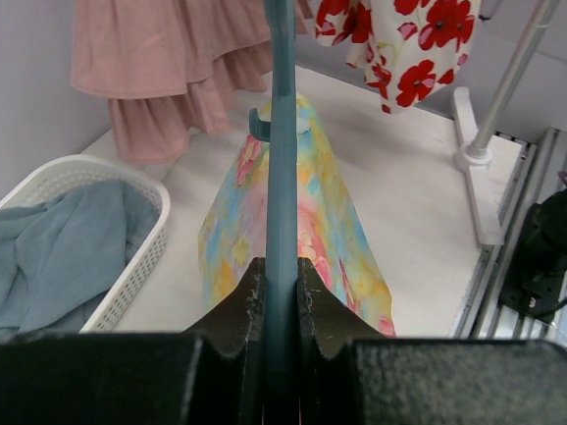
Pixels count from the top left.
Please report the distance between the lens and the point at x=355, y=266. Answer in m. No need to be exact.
Depth: 0.29 m.

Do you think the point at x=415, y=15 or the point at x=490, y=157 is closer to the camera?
The point at x=415, y=15, I think.

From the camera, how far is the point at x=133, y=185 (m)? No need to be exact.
Roughly 0.59 m.

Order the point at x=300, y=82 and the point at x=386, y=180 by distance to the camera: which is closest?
Pretty sure it's the point at x=386, y=180.

